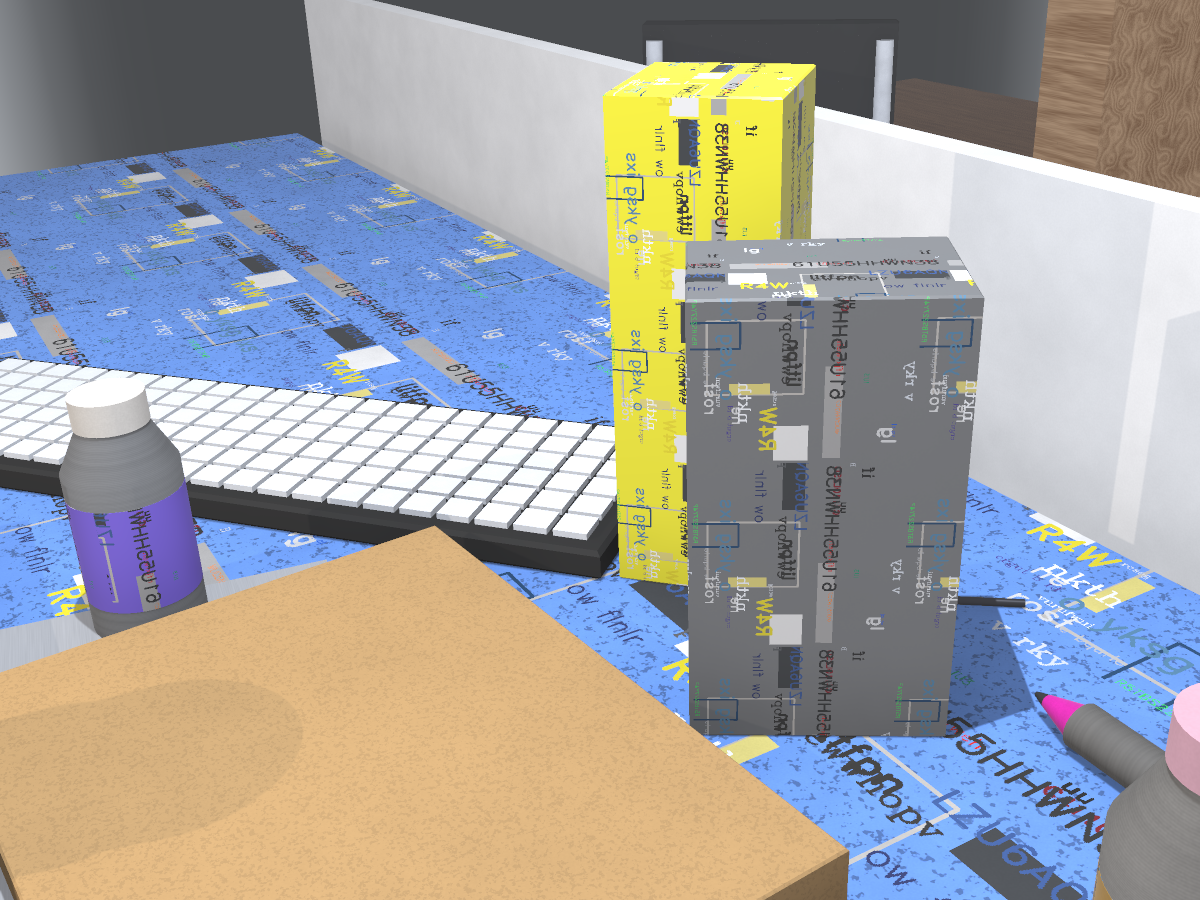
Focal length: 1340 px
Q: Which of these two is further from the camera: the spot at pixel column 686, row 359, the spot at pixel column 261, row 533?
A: The spot at pixel column 261, row 533.
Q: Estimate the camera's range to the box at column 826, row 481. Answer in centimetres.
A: 43.8 cm.
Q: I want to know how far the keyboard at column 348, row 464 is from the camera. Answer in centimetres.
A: 66.2 cm.
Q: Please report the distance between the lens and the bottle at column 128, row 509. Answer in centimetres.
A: 52.6 cm.
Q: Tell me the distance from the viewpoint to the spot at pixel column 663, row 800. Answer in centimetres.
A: 42.0 cm.
